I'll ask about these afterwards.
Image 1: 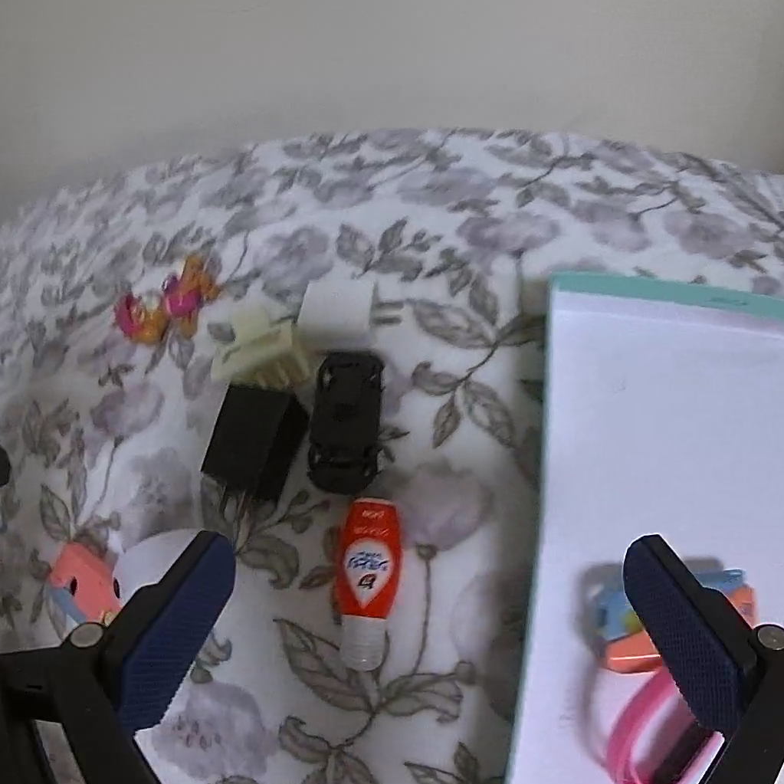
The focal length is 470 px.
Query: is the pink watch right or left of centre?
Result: right
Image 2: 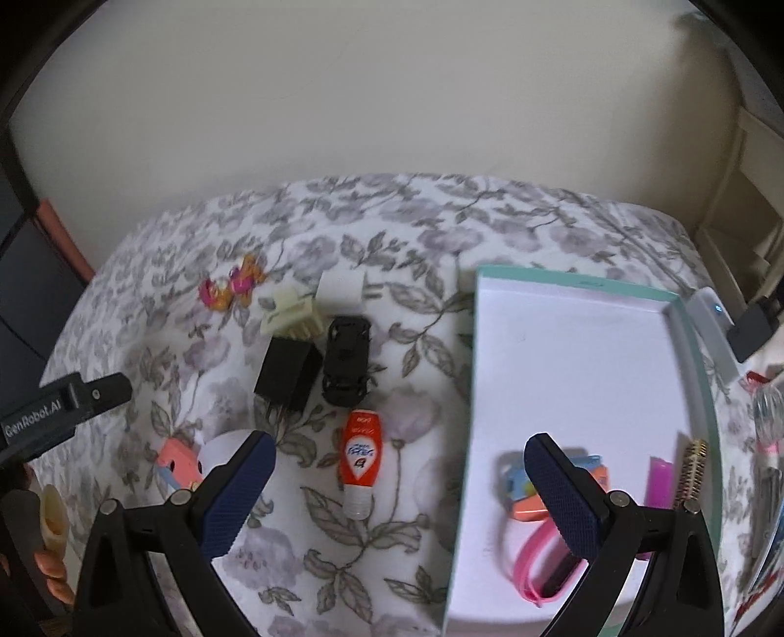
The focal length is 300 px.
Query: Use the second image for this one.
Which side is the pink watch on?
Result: right
